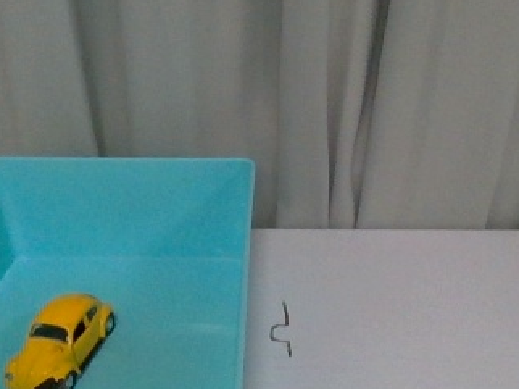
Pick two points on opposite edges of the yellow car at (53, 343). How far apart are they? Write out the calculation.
Real size ≈ 4.4 cm
Endpoints: (31, 328), (82, 364)
Size in pixels = √((82 - 31)² + (364 - 328)²) = 62 px
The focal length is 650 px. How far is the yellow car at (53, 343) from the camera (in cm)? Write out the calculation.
Distance = focal length · real size / size in pixels = 650 · 4.4 / 62 = 46.1 cm
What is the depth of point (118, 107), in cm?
54.5
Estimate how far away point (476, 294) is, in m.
0.585
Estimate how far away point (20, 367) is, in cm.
42.3
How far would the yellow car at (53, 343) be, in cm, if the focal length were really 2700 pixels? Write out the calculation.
Distance = focal length · real size / size in pixels = 2700 · 4.4 / 62 = 191.6 cm
